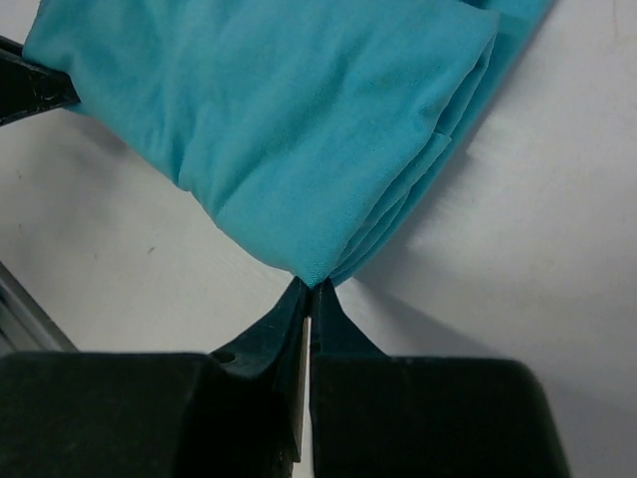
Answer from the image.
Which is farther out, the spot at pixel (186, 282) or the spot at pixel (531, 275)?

spot at pixel (186, 282)

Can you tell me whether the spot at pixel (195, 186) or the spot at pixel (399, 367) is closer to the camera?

spot at pixel (399, 367)

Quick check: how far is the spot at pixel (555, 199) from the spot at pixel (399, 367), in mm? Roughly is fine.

123

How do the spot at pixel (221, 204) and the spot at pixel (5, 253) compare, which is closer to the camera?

spot at pixel (221, 204)

